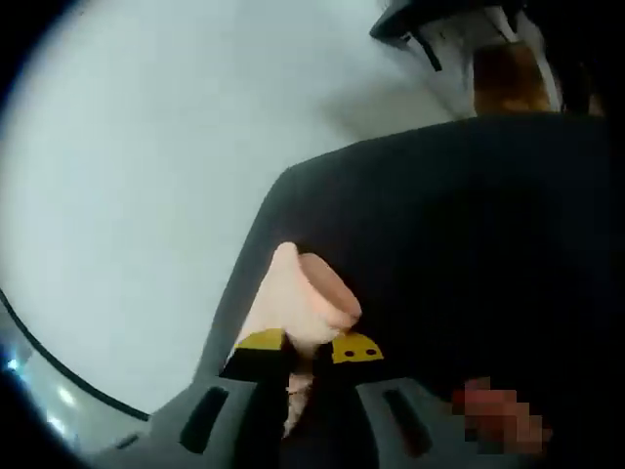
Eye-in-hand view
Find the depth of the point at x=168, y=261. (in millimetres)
441 millimetres
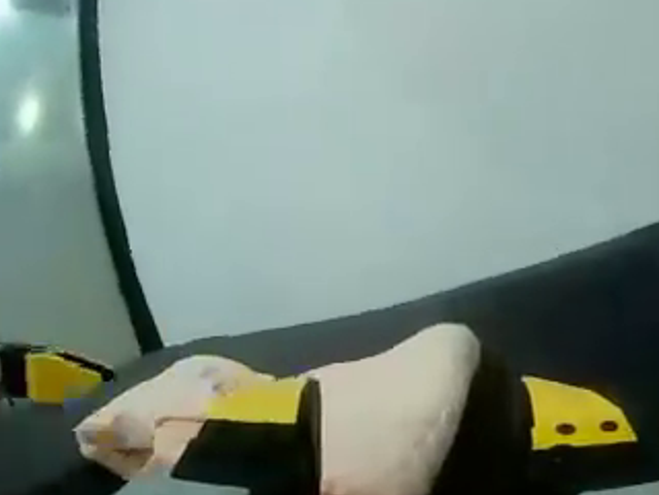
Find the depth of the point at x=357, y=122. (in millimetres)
645 millimetres
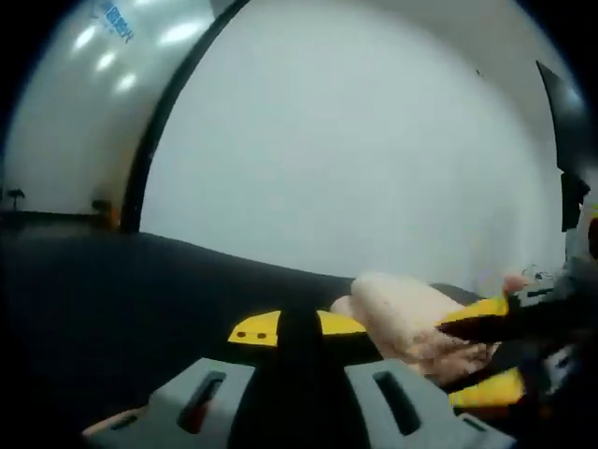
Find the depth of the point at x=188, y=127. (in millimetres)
531 millimetres
